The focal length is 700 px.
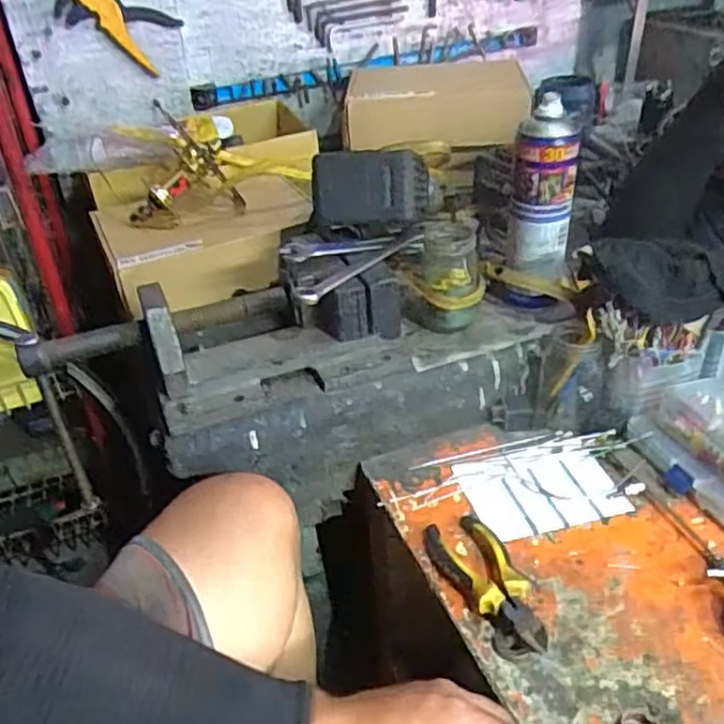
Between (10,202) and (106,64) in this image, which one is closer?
(10,202)

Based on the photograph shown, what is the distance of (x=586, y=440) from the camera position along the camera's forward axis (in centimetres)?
72.2

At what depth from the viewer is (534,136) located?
2.373 feet

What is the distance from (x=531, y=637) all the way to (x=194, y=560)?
10.73 inches

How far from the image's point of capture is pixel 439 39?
1276 millimetres

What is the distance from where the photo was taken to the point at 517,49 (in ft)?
4.323

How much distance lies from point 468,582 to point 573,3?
1131mm

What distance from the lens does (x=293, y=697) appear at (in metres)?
0.458

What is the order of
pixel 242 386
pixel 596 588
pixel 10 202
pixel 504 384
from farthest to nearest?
1. pixel 10 202
2. pixel 504 384
3. pixel 242 386
4. pixel 596 588

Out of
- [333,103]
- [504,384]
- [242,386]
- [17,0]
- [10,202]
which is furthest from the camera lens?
[333,103]

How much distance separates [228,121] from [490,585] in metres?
0.848

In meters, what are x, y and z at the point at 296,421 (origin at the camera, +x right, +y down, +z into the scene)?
(-0.065, 0.060, 0.695)

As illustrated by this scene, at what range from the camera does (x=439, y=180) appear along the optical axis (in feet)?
3.261

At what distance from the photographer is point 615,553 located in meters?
0.615

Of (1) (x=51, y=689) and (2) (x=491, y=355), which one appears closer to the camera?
(1) (x=51, y=689)

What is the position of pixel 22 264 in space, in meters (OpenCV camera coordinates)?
(-0.602, -0.171, 1.248)

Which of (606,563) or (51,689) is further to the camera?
(606,563)

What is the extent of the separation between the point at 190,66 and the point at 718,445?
935mm

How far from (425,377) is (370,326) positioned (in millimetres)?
78

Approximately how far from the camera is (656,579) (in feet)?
1.946

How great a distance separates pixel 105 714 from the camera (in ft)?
1.426

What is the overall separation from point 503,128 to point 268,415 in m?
0.668

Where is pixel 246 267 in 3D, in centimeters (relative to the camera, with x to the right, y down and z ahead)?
(-13.9, -11.2, 85.0)
